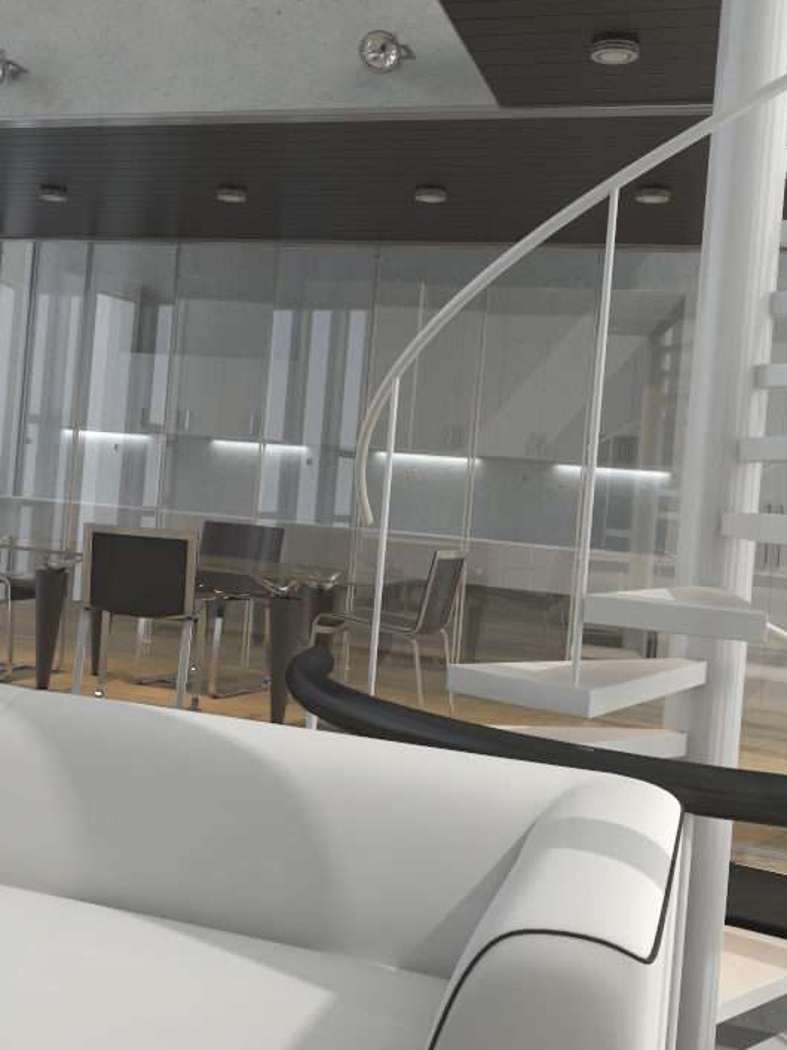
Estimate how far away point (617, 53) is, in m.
4.292
